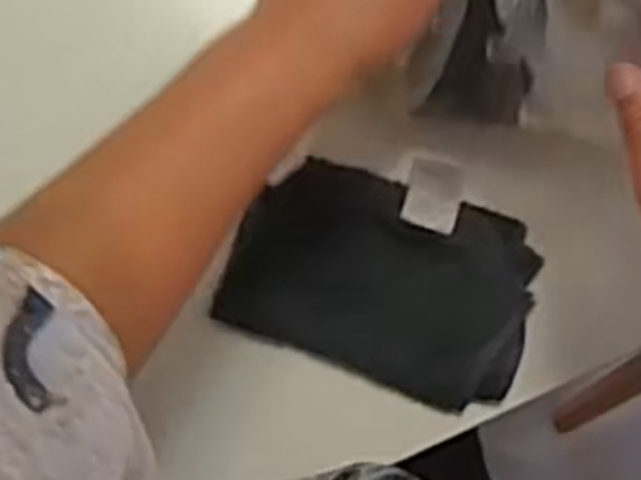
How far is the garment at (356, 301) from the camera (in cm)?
60.0
